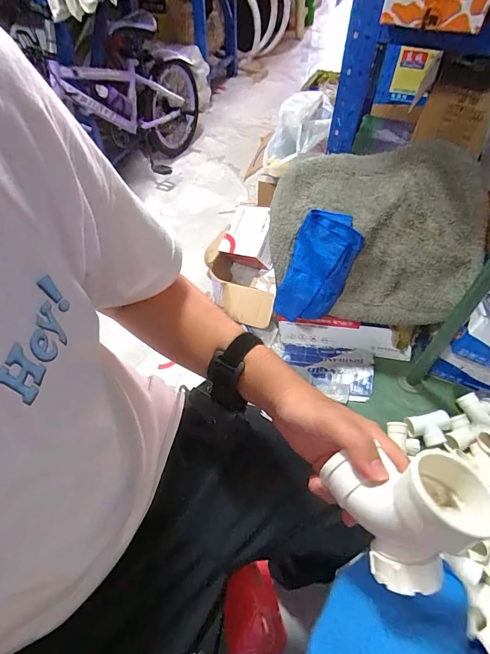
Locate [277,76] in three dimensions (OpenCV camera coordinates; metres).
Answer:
(0.206, -1.588, 2.490)

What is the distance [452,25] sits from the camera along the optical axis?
75.5 centimetres

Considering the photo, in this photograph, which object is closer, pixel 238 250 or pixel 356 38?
pixel 356 38

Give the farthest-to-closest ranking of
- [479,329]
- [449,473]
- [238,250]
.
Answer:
[238,250]
[479,329]
[449,473]

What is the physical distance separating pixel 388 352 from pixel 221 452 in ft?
2.885

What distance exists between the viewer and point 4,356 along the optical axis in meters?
0.201

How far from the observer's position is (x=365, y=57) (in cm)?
93.2

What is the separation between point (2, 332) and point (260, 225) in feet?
3.757

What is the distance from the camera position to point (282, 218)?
99.2 cm

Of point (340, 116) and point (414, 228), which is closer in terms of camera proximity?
point (414, 228)

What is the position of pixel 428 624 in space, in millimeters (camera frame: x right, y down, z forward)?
(134, 217, 253)

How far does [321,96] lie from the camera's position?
4.331ft

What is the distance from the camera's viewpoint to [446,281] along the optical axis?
0.939 m

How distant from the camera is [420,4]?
750 millimetres

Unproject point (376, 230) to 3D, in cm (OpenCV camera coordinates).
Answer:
(32.8, -23.7, 94.5)

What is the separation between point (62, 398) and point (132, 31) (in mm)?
1733

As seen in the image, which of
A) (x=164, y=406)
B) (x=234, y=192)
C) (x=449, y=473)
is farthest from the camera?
(x=234, y=192)

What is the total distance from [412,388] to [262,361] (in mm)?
877

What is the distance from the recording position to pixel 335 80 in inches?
86.03

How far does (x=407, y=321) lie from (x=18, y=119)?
99.5cm

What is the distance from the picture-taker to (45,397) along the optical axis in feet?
0.767

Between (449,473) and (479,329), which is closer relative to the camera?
(449,473)

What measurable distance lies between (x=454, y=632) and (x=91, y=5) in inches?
62.36
